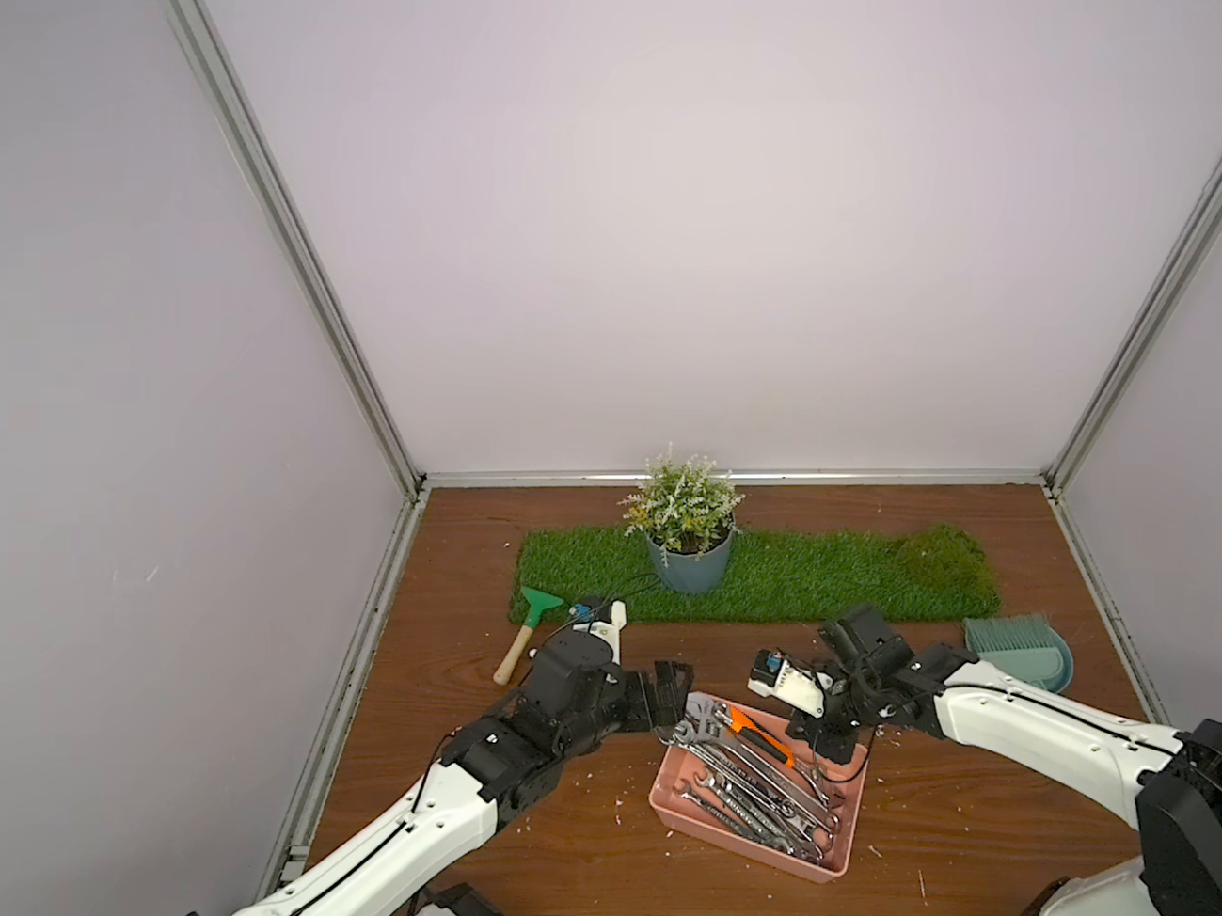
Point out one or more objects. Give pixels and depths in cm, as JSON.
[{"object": "potted plant in grey pot", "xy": [685, 506], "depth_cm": 94.7}]
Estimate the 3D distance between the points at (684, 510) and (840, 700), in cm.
34.4
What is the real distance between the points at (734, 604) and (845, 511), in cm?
28.1
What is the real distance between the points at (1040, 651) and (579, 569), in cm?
70.5
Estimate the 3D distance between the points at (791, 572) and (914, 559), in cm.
19.0
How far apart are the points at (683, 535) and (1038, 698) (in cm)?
53.7
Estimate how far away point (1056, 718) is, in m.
0.525
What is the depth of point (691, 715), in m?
0.843
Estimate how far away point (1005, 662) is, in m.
0.978
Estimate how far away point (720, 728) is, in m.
0.848
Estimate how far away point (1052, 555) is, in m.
1.122
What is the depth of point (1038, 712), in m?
0.538
